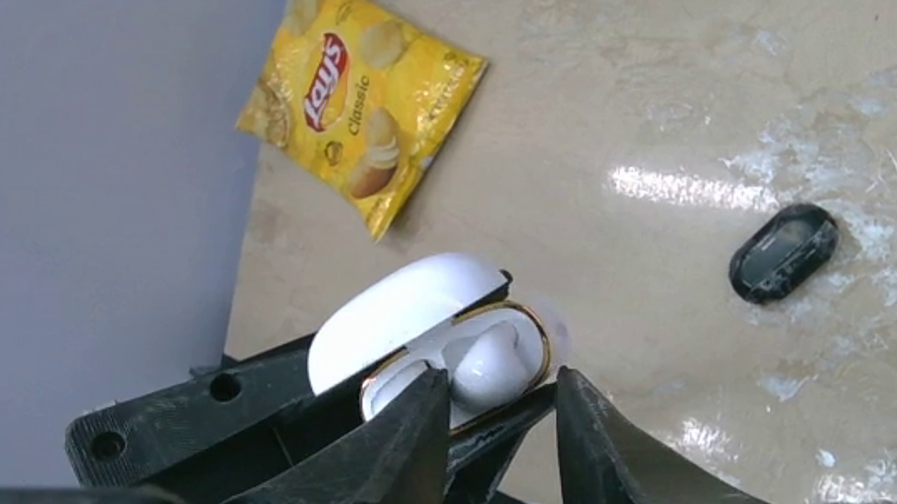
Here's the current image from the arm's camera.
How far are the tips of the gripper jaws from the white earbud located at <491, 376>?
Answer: 0.003 meters
